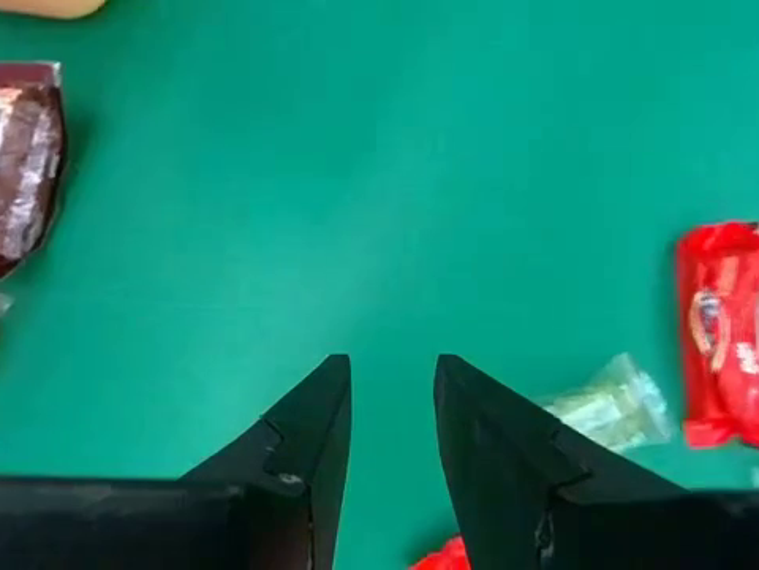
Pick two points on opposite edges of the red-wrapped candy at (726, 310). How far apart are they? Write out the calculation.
Physical span ≈ 8.4 cm
Endpoints: (722, 224), (733, 436)
Span in pixels = √((733 - 722)² + (436 - 224)²) = 212 px
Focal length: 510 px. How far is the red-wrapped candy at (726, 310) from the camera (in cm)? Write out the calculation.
Distance from the camera = focal length · physical span / span in pixels = 510 · 8.4 / 212 = 20.2 cm
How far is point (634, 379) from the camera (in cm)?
20.7
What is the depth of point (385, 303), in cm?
22.5
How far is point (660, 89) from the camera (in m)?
0.234
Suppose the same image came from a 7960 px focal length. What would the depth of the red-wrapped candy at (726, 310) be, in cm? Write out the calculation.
Distance from the camera = focal length · physical span / span in pixels = 7960 · 8.4 / 212 = 315.4 cm
